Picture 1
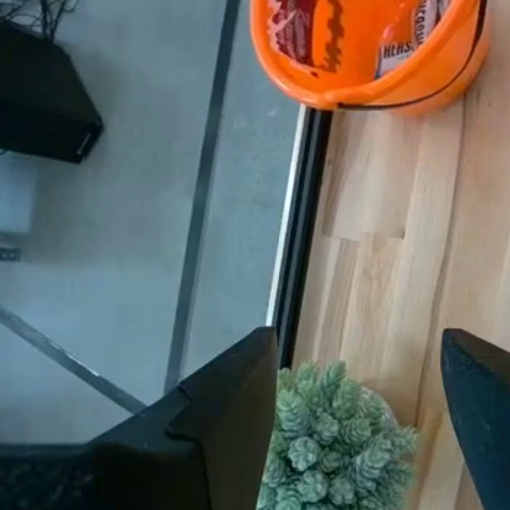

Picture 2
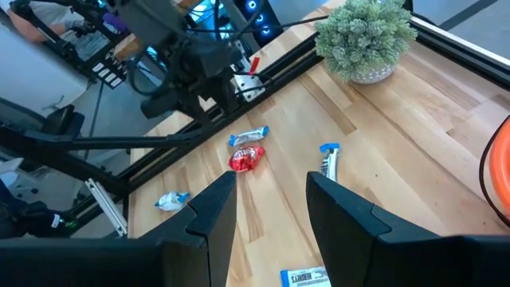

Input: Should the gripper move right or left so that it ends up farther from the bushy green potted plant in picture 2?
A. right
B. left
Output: B. left
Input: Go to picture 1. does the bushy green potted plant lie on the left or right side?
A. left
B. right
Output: B. right
